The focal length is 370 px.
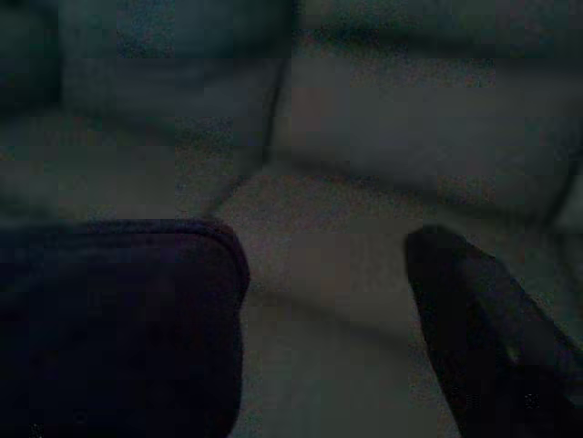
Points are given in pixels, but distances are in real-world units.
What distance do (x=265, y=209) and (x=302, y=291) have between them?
0.147 meters

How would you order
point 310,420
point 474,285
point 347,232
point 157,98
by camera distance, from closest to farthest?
point 474,285 → point 310,420 → point 347,232 → point 157,98

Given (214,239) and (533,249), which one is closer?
(214,239)

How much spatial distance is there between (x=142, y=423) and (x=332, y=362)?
1.115 ft

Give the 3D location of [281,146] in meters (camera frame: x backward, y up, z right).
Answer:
(-0.713, 0.137, -0.019)

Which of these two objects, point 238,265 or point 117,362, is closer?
point 117,362

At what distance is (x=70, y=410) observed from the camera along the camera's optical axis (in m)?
0.044

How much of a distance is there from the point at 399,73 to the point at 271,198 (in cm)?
30.0

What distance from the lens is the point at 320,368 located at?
363 millimetres

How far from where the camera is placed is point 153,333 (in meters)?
0.054

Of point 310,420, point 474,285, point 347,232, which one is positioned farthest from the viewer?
point 347,232

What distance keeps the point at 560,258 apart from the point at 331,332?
364 millimetres

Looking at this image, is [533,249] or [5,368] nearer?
[5,368]

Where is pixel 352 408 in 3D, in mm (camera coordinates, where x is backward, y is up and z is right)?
(-336, -176, 56)

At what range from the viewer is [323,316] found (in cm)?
41.4

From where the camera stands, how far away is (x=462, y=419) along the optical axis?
7.1cm

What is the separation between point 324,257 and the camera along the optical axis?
462 mm

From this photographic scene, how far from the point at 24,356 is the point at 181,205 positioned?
0.502m

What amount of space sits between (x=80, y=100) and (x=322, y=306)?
0.680 metres

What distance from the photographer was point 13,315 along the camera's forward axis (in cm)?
5.0

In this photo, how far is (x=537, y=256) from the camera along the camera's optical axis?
0.509 m

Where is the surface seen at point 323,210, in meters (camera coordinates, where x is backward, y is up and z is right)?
(-0.534, 0.009, 0.047)

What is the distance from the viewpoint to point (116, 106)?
2.450 feet
